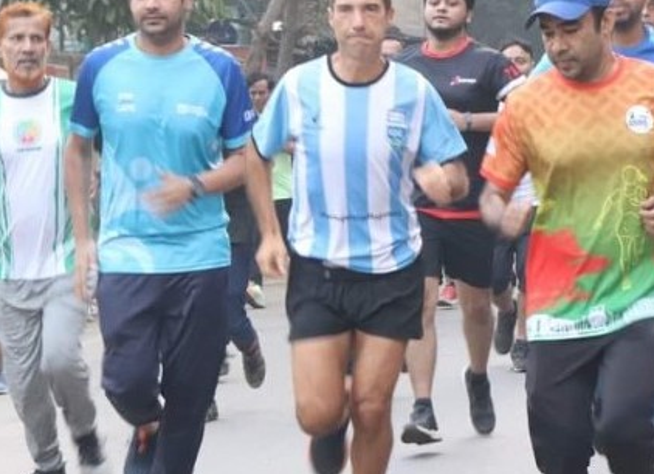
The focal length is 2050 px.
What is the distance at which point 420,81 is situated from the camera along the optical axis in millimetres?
6450

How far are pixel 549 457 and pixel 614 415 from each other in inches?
9.5

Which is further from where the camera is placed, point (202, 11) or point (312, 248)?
point (202, 11)

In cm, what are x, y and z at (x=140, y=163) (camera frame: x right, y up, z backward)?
(-61, 24, -669)

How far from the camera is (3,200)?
754 cm

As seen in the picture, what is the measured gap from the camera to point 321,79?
6405 millimetres

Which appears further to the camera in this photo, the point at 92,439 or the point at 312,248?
the point at 92,439

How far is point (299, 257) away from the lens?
21.3ft

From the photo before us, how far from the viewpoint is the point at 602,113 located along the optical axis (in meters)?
5.68

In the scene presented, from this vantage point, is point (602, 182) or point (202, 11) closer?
point (602, 182)

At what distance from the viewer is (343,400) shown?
6.41 metres

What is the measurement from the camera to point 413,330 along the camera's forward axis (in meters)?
6.46

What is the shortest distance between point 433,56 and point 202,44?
2392 millimetres

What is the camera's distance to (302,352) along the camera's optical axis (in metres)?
6.41

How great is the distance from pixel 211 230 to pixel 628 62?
5.46 feet

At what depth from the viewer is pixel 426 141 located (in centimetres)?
642

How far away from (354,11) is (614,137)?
3.39 ft

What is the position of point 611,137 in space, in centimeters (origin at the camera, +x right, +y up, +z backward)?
(78, 27, -566)

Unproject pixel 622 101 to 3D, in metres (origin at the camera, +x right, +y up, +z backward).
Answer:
(0.81, 0.37, -5.68)

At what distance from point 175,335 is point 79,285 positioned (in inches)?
17.2

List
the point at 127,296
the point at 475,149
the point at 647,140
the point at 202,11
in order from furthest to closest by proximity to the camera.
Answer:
the point at 202,11 > the point at 475,149 > the point at 127,296 > the point at 647,140

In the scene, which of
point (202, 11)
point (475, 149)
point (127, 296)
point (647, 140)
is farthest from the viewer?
point (202, 11)

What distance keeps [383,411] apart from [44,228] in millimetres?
1701
